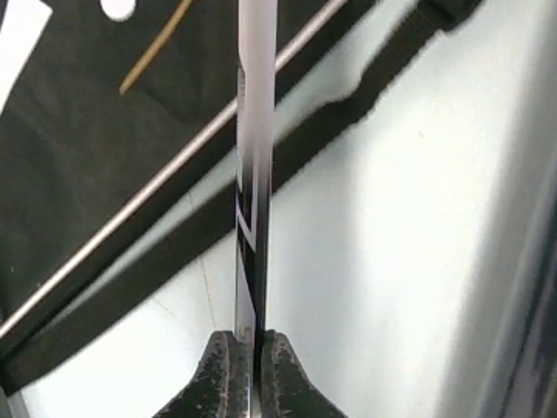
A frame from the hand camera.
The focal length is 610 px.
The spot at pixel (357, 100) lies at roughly 0.259 m from the camera.
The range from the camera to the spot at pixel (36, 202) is 0.295 m.
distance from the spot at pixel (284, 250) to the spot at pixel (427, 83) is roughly 0.093 m
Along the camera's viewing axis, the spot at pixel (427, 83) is 0.255 m out.
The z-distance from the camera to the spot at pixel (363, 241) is 0.270 m.
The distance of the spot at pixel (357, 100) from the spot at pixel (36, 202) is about 0.161 m.
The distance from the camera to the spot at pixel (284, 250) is 0.278 m.
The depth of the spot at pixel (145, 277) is 0.294 m.
